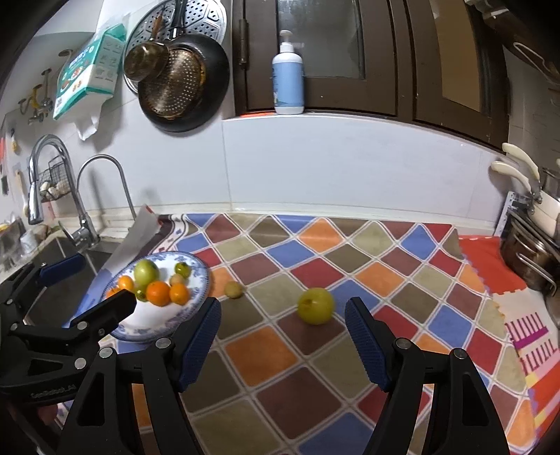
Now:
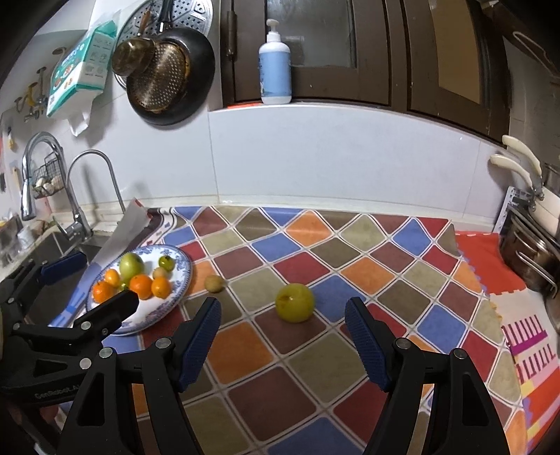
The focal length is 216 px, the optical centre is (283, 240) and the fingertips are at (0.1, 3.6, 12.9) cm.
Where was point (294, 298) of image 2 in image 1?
[316, 302]
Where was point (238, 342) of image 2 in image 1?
[261, 345]
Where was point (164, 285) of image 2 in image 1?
[183, 291]
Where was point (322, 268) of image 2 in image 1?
[336, 273]
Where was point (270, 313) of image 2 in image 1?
[292, 316]
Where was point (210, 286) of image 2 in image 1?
[230, 292]
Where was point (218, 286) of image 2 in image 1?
[238, 292]
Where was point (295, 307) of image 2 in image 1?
[317, 310]
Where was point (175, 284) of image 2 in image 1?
[194, 291]
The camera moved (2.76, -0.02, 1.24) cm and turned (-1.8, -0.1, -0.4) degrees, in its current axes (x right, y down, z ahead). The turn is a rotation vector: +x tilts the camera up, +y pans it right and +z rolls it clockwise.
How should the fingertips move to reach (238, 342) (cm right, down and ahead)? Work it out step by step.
Match in image 1: (261, 345)
Lens distortion: too large to triangulate
Depth by eye: about 23.6 cm
Right of the camera: about -5.4 cm
Down from the camera: about 12.2 cm
Offset = (right, down, depth) - fingertips = (-5.4, 12.2, 23.6) - (0.1, 3.6, 12.9) = (-5.5, 8.6, 10.7) cm
Would closing now pinch that exact spot? no
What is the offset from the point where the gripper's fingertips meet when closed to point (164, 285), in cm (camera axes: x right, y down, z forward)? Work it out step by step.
Match in image 1: (183, 291)
Lens distortion: too large to triangulate
Depth by eye: about 28.2 cm
Right of the camera: about -17.6 cm
Down from the camera: about 6.6 cm
Offset = (right, down, depth) - fingertips = (-17.6, 6.6, 28.2) - (0.1, 3.6, 12.9) = (-17.7, 3.0, 15.3) cm
Would closing now pinch that exact spot? no
